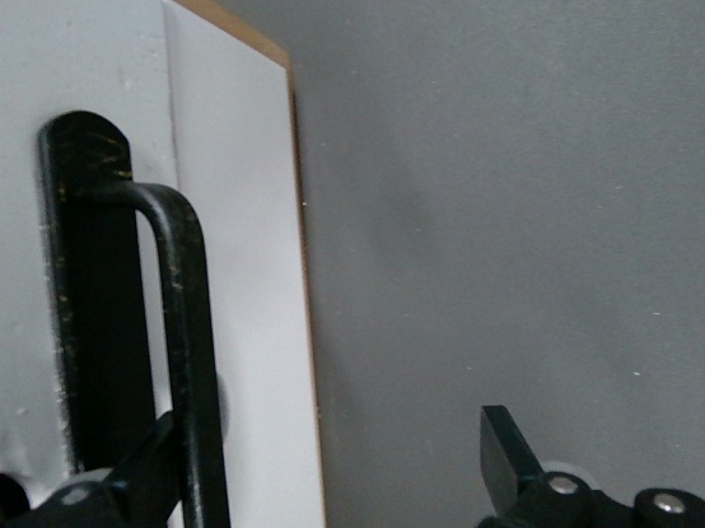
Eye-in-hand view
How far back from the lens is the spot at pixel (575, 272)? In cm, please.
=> Looks like 25.0 centimetres.
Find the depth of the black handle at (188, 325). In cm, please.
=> It's about 13.8 centimetres away.
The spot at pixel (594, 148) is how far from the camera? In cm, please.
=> 24.1 centimetres or so.
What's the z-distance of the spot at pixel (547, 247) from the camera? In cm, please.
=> The depth is 25.3 centimetres.
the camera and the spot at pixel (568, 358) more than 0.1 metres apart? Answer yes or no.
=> Yes.
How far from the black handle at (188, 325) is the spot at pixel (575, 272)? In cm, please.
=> Estimated: 19.6 centimetres.
